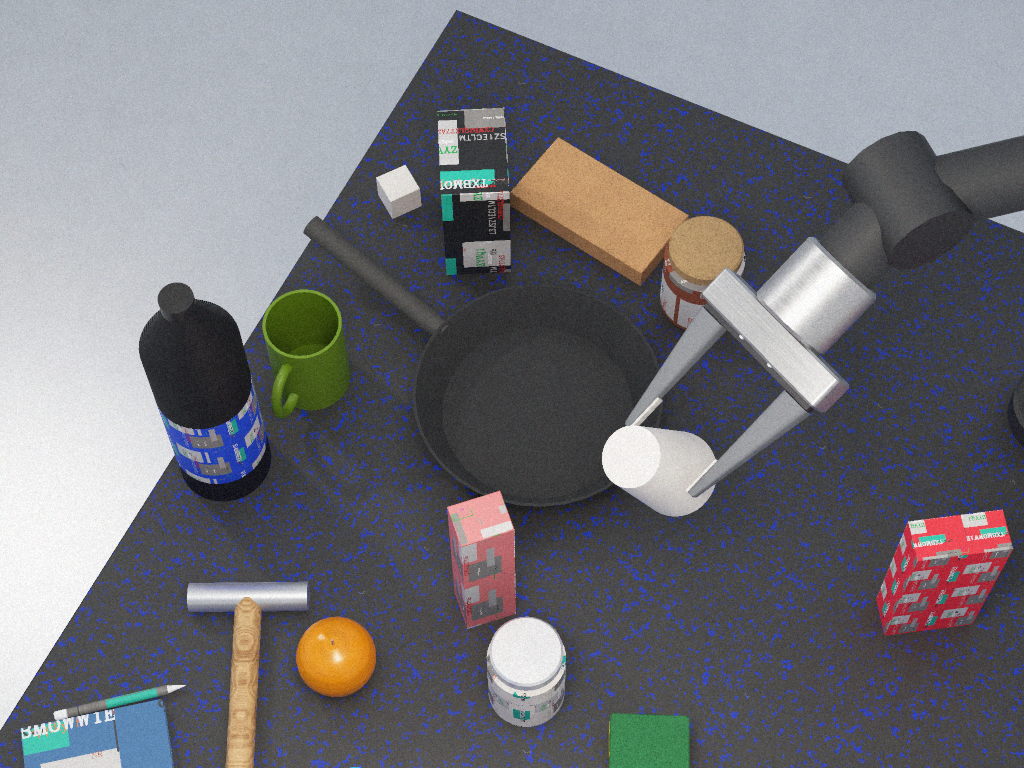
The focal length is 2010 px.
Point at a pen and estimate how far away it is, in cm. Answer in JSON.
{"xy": [115, 701], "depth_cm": 181.8}
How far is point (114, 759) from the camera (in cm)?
178.8
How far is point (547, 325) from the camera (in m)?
1.998
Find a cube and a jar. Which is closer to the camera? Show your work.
Cube: pixel (398, 191), depth: about 204.1 cm
Jar: pixel (526, 671), depth: about 172.2 cm
Depths: 172.2 < 204.1
Closer: jar
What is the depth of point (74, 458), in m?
2.687
